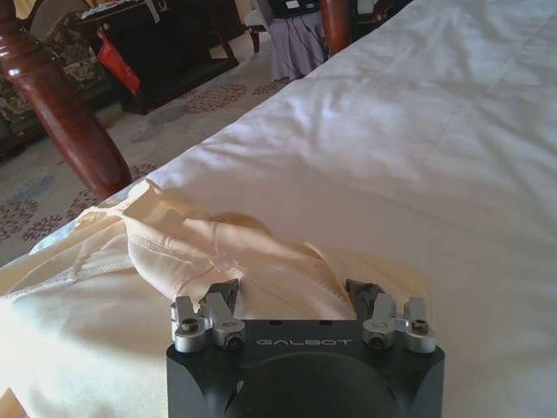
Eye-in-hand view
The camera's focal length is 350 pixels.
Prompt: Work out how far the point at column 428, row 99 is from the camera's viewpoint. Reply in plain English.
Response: Roughly 52.6 centimetres from the viewpoint.

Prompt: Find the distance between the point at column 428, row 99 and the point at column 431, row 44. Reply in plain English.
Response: Roughly 31.5 centimetres.

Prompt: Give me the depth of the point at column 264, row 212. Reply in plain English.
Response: I'd say 43.9 centimetres.

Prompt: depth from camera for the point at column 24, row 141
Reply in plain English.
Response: 293.7 centimetres from the camera.

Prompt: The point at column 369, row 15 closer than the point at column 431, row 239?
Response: no

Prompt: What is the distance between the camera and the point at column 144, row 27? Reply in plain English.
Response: I'd estimate 297.7 centimetres.

